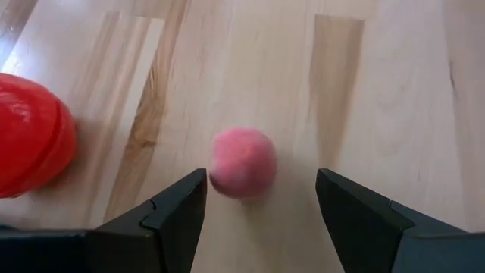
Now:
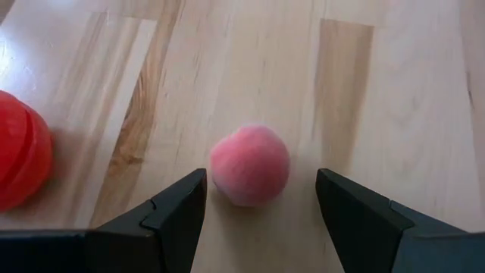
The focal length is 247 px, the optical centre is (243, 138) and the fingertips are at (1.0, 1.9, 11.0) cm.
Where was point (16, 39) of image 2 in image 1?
[40, 36]
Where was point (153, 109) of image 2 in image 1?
[164, 99]
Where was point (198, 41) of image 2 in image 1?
[202, 37]
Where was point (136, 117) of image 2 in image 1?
[148, 106]
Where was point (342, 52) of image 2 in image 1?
[334, 45]
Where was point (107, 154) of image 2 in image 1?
[124, 139]
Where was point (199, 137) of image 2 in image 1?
[205, 125]
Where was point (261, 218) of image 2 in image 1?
[258, 208]
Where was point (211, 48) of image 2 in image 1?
[214, 44]
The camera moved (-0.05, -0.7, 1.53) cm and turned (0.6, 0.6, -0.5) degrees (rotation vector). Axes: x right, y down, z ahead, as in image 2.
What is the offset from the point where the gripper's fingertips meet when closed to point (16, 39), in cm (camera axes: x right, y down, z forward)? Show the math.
In image 1: (40, 36)
Lens distortion: small
Without the rotation = (40, 36) rotated by (-0.6, -0.6, 0.5) degrees = (37, 36)
Disparity in x = 37 - 16 = 21 px
Pixels from centre = 37 - 243 = -206 px
Depth = (focal length * move right - pixels from centre * move ahead) / disparity = (247 * (-0.05) - (-206) * 1.53) / 21 = (-12.35 - (-315.18)) / 21 = 302.83 / 21 = 14.4 cm
Right of the camera ≈ -13.5 cm
Down from the camera ≈ -5.8 cm
Offset = (right, down, depth) - fingertips = (-13.5, -5.8, 14.4) - (1.0, 1.9, 11.0) = (-14.5, -7.7, 3.4) cm
Between the fingers? no
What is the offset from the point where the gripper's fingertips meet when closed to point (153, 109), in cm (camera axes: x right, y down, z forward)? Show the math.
In image 1: (164, 99)
Lens distortion: small
Without the rotation = (164, 99) rotated by (-0.6, -0.6, 0.5) degrees = (162, 101)
Disparity in x = 162 - 153 = 9 px, too small to triangulate
Depth by eye ≈ 14.0 cm
Right of the camera = (x - centre x) * depth / focal length = (153 - 243) * 14.0 / 247 = -5.1 cm
Down from the camera = (y - centre y) * depth / focal length = (109 - 138) * 14.0 / 247 = -1.6 cm
Offset = (right, down, depth) - fingertips = (-5.1, -1.6, 14.0) - (1.0, 1.9, 11.0) = (-6.1, -3.5, 3.0) cm
Between the fingers? no
